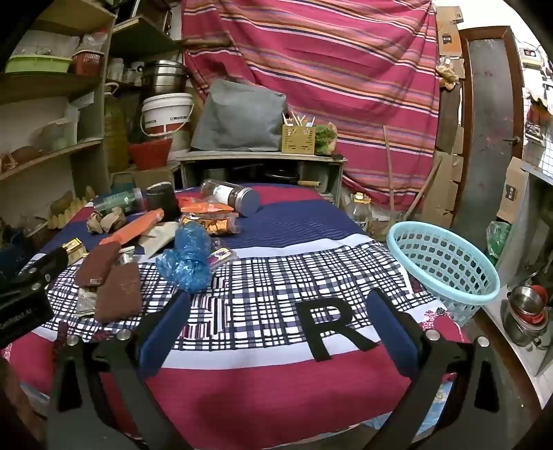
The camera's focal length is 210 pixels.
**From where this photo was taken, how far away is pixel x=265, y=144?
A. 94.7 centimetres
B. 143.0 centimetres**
A. 94.7 centimetres

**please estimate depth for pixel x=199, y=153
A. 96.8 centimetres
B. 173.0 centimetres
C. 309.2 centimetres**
A. 96.8 centimetres

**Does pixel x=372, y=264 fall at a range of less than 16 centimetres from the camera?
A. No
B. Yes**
A. No

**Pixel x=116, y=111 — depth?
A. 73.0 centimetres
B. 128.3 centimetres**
A. 73.0 centimetres

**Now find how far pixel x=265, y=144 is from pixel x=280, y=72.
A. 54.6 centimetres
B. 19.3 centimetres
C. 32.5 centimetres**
A. 54.6 centimetres

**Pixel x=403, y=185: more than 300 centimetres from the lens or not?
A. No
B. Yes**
A. No

